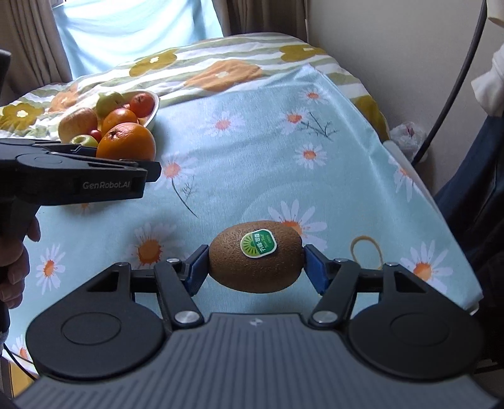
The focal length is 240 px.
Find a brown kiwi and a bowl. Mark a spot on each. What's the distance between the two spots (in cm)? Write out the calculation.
Brown kiwi: pixel (255, 256), depth ≈ 12.1 cm
Bowl: pixel (154, 110), depth ≈ 29.6 cm
Offset across the image ≈ 20.8 cm
Depth offset = 29.6 − 12.1 = 17.5 cm
Distance = √(offset across the image² + depth offset²) = √(20.8² + 17.5²) = 27.2 cm
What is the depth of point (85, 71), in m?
1.22
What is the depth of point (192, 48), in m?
1.00
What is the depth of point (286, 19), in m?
1.17
